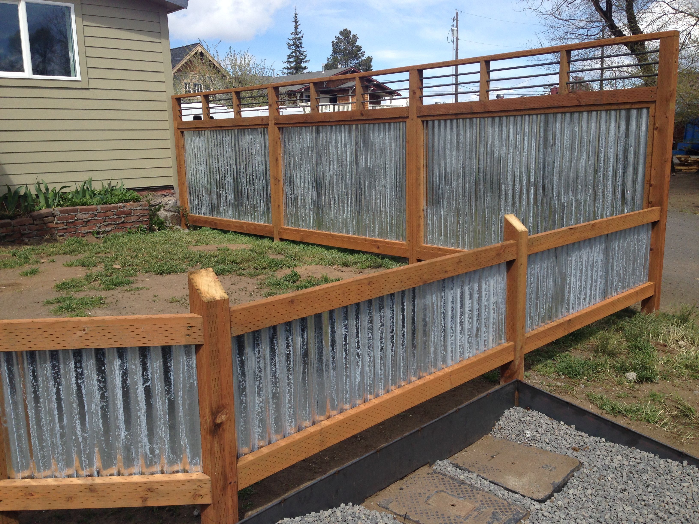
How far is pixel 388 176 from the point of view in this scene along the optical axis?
8375 mm

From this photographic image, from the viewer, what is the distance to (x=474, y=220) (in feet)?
24.5

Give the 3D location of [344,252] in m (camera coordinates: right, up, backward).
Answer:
(-0.08, 0.15, -9.26)

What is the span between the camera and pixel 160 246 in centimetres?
977

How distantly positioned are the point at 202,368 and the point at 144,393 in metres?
0.28

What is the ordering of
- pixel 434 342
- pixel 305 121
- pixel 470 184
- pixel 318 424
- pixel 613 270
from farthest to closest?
pixel 305 121 > pixel 470 184 > pixel 613 270 > pixel 434 342 > pixel 318 424

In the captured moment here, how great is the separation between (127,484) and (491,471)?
6.52 ft

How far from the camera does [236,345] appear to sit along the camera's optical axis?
2.69 m

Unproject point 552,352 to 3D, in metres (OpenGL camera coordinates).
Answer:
(1.81, -0.80, -5.41)

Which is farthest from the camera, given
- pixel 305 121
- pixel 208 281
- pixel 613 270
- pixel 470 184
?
pixel 305 121

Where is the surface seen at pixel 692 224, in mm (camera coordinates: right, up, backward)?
(7246, 794, -12844)

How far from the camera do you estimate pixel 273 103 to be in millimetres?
9789

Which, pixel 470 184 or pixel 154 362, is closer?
pixel 154 362

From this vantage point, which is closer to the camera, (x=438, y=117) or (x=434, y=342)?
(x=434, y=342)

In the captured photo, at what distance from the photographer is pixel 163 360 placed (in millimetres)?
2580

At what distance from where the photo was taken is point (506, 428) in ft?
13.1

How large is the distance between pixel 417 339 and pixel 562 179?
3699 millimetres

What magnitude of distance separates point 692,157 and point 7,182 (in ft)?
73.2

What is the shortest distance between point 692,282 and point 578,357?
11.4ft

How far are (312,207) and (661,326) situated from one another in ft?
17.8

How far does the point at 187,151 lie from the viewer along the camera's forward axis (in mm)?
12008

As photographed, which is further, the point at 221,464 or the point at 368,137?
the point at 368,137

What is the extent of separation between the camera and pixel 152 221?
38.9ft
